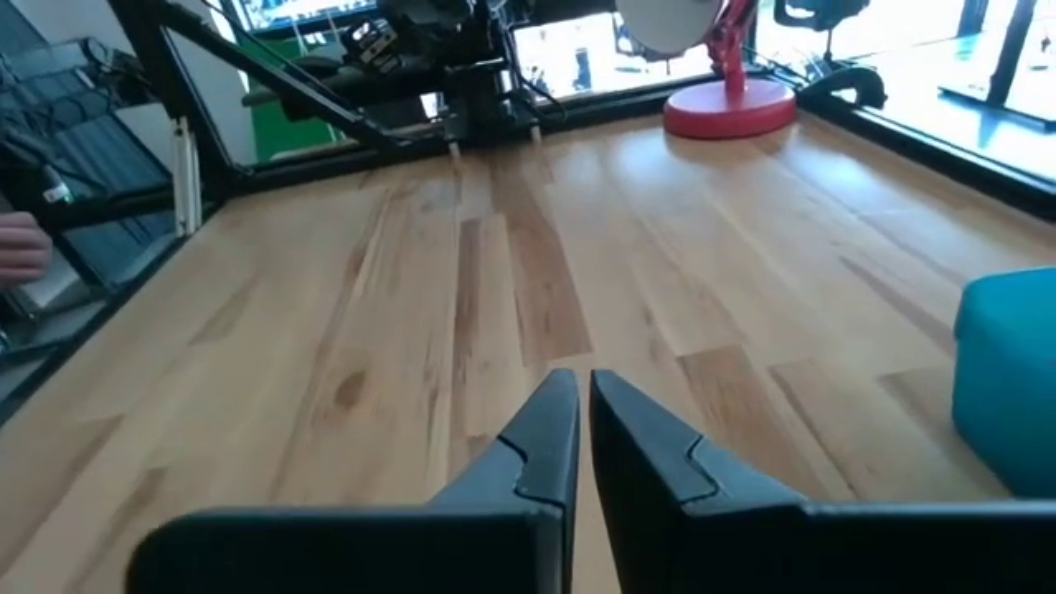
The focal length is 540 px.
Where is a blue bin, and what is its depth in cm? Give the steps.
Location: (1007, 315)
Edge pixels: (1004, 274), (1004, 480)
Span in the image = 480 - 274 = 206 px
True span ≈ 8.4 cm
Distance = focal length · true span / span in the image = 540 · 8.4 / 206 = 22.0 cm
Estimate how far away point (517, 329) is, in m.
0.36
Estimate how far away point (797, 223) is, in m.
0.41
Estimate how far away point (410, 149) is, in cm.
70.9
